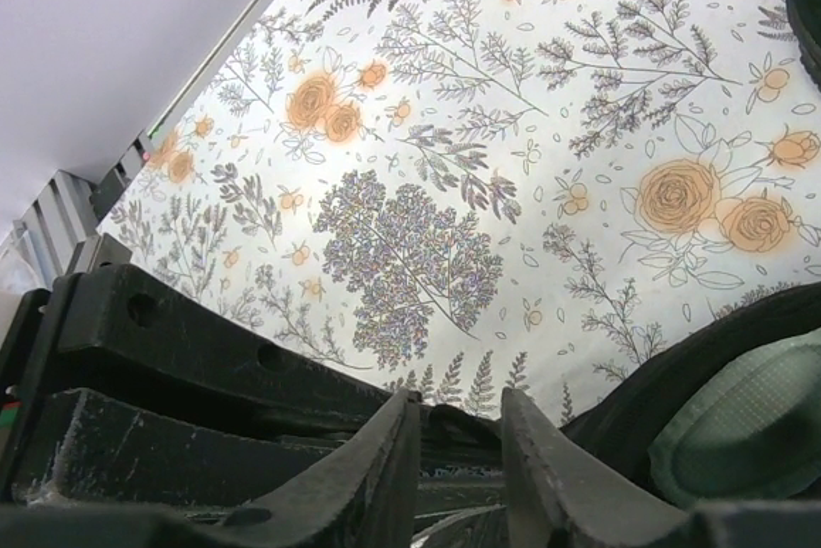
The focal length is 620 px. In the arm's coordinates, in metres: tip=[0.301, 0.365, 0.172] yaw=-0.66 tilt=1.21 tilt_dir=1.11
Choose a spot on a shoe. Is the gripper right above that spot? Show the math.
Shoe: at (813, 398)
Where the gripper would land: (626, 450)
Gap right in the picture ≈ 0.079 m
Gap up in the picture ≈ 0.011 m
Picture right, in the arm's axes = (cos(yaw), sin(yaw)) = (cos(-0.66), sin(-0.66)) = (0.790, -0.613)
Picture up, in the arm's axes = (-sin(yaw), cos(yaw)) = (0.613, 0.790)
Move = gap right × picture right + gap up × picture up = 0.079 × (0.790, -0.613) + 0.011 × (0.613, 0.790) = (0.069, -0.040) m
Goal = tip + move = (0.301, 0.365) + (0.069, -0.040) = (0.370, 0.325) m
Length of the move = √(0.069² + (-0.040)²) = 0.080 m
Lined up (within 0.02 m)? 0.080 ≥ 0.02, so no
